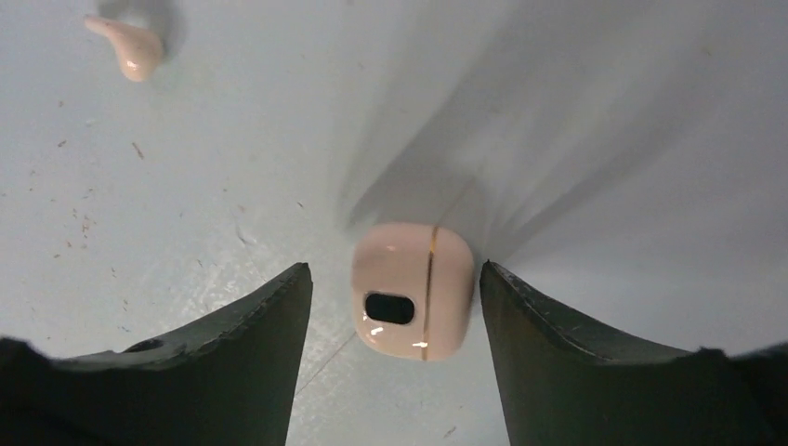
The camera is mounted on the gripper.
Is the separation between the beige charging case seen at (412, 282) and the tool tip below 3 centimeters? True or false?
true

